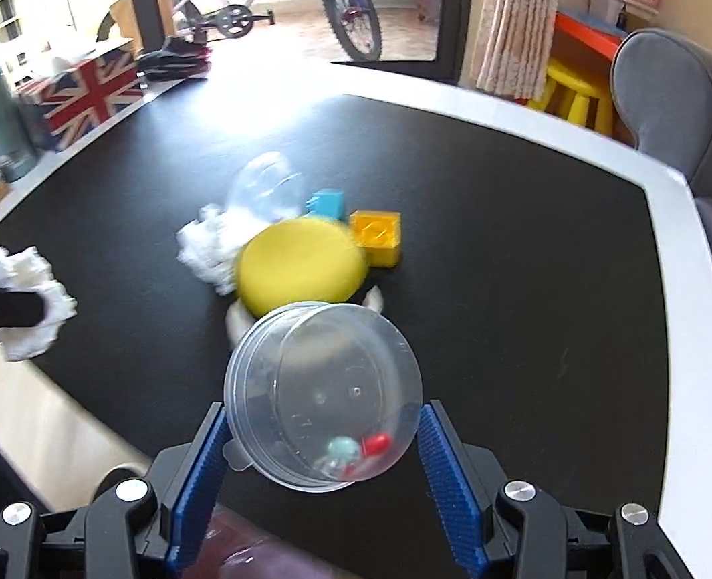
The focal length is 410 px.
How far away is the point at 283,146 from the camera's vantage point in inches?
15.30

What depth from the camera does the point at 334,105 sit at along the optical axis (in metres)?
0.449

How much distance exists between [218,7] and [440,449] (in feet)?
5.872

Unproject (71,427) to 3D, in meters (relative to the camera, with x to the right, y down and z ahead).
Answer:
(-0.544, 0.263, 0.621)

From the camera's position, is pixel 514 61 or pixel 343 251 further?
pixel 514 61

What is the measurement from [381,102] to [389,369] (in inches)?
16.58

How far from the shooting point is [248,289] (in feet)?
0.710

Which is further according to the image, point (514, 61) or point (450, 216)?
point (514, 61)

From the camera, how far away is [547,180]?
365mm

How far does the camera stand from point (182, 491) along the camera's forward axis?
7.4 cm

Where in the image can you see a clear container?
(316, 385)

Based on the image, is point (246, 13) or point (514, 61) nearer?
point (514, 61)

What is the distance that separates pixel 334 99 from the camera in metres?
0.459

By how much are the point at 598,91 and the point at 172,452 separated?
1.459 m

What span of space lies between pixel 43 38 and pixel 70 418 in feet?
9.531

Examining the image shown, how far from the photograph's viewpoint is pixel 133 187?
13.83 inches

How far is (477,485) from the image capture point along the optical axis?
8.1 centimetres

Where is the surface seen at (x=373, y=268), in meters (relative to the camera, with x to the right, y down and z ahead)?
(0.012, -0.014, 0.282)
